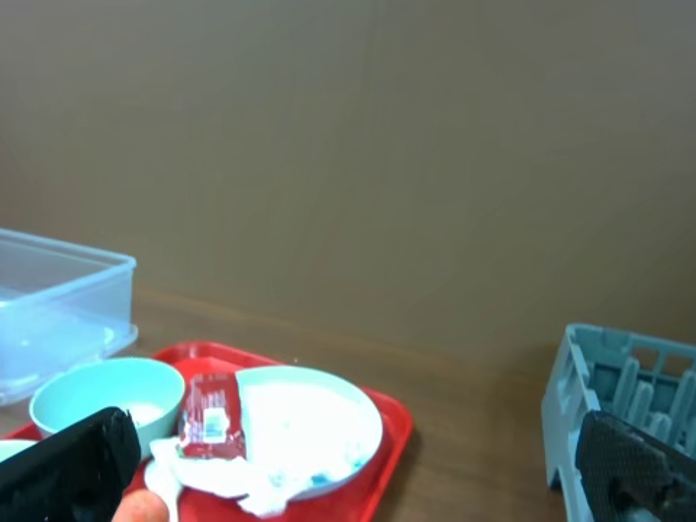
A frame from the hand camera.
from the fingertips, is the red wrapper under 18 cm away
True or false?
False.
